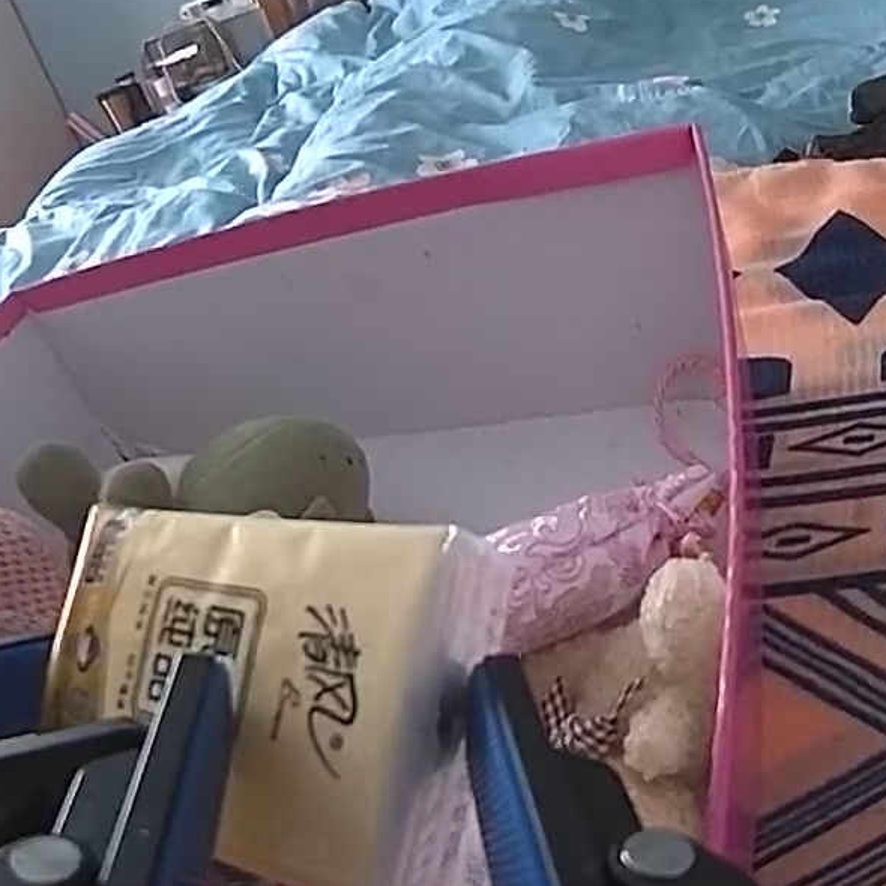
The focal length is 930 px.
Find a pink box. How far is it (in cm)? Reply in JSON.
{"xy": [497, 326], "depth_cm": 32.6}
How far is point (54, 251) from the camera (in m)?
1.227
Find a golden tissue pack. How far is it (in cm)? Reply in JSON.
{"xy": [347, 632], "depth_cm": 12.1}
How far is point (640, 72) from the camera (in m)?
1.050
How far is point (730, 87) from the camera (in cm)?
91.6
